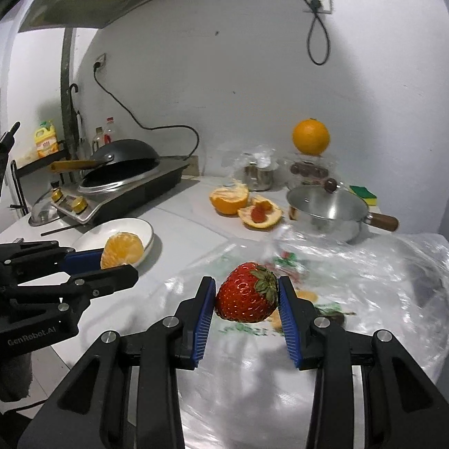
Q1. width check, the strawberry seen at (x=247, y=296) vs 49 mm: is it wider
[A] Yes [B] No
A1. B

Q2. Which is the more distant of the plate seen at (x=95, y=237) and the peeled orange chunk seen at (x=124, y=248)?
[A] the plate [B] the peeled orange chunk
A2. A

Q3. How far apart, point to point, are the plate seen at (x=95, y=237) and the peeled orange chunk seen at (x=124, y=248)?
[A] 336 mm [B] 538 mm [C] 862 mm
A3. A

